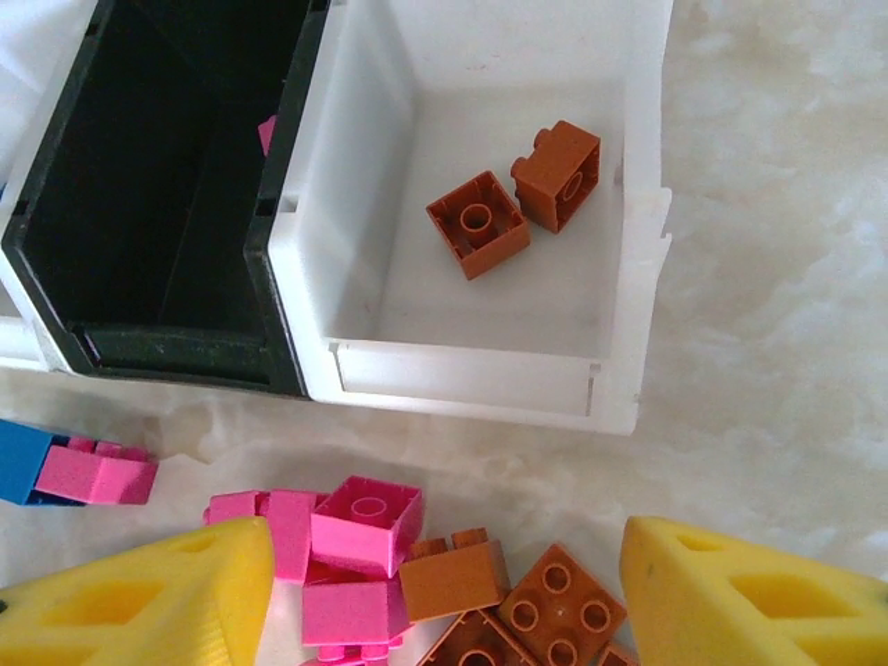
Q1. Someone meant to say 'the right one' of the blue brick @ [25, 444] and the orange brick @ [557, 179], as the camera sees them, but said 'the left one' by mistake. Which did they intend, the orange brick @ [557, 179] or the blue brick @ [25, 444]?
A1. The orange brick.

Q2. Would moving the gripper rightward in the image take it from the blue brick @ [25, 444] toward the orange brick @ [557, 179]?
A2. Yes.

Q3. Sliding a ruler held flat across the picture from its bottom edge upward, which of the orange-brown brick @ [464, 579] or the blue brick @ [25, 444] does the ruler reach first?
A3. The orange-brown brick.

